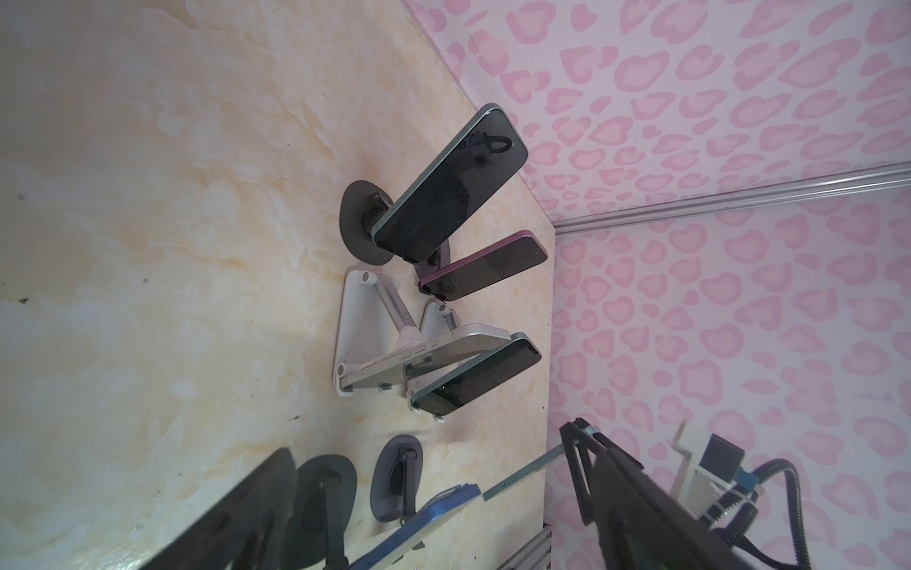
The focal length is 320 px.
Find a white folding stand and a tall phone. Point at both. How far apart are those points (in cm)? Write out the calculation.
White folding stand: at (413, 355), depth ≈ 24.2 cm
Tall phone: at (485, 155), depth ≈ 26.3 cm
Difference in the image plane ≈ 16.0 cm
Depth difference = 26.3 − 24.2 = 2.1 cm
Distance = √(difference in the image plane² + depth difference²) = √(16.0² + 2.1²) = 16.1 cm
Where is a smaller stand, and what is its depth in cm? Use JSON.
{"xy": [400, 461], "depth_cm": 36.1}
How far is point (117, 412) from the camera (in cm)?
18.4
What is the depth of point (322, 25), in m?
0.31
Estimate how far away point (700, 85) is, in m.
0.50
